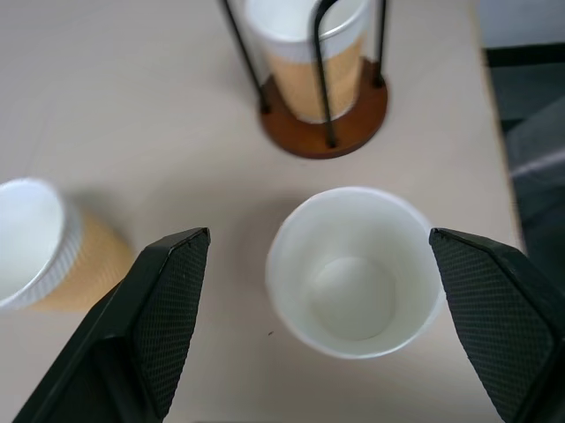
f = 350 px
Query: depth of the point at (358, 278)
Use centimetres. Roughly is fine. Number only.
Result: 23
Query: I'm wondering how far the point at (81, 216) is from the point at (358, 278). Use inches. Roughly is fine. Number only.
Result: 7
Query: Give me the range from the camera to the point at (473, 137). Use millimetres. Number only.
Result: 255
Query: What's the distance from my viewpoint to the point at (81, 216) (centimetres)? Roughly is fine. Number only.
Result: 20
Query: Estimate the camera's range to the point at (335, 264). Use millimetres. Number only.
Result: 232
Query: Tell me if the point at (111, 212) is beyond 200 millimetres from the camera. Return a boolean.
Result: True
